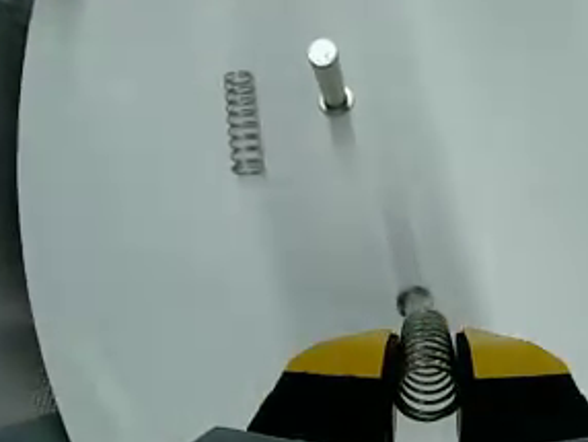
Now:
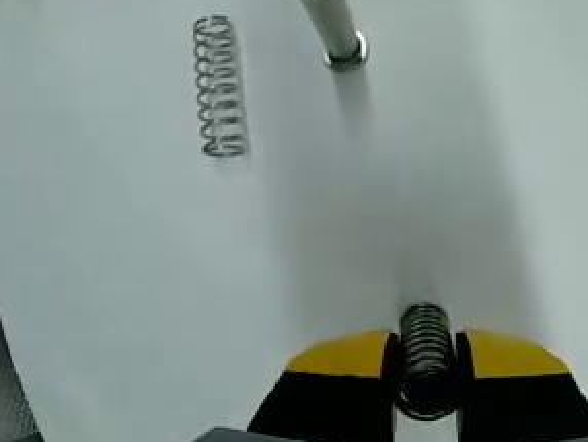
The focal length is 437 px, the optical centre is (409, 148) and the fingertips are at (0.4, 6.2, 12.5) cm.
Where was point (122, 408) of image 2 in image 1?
[144, 385]
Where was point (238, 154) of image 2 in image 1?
[257, 173]
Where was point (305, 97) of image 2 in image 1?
[305, 136]
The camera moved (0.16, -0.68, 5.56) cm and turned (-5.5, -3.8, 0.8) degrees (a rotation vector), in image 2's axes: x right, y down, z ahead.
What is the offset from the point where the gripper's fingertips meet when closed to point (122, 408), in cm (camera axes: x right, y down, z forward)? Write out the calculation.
Match in image 1: (144, 385)
Lens distortion: too large to triangulate
Depth ~ 13.3 cm
Right of the camera ~ -12.4 cm
Down from the camera ~ 11.2 cm
Offset = (right, down, depth) - fingertips = (-12.4, 11.2, 13.3) - (0.4, 6.2, 12.5) = (-12.8, 5.0, 0.8) cm
Between the fingers? no
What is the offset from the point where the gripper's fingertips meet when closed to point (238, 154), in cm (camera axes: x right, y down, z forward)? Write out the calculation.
Match in image 1: (257, 173)
Lens distortion: small
Corrected for the turn = (257, 173) rotated by (5.5, 3.8, -0.8) degrees = (289, 133)
Disparity in x = 289 - 238 = 51 px
Pixels from centre = 289 - 409 = -120 px
Depth = (focal length * move right - pixels from centre * move ahead) / disparity = (437 * 0.16 - (-120) * 5.56) / 51 = (69.92 - (-667.2)) / 51 = 737.12 / 51 = 14.5 cm
Right of the camera ~ -6.0 cm
Down from the camera ~ 0.2 cm
Offset = (right, down, depth) - fingertips = (-6.0, 0.2, 14.5) - (0.4, 6.2, 12.5) = (-6.4, -6.0, 2.0) cm
Between the fingers? no
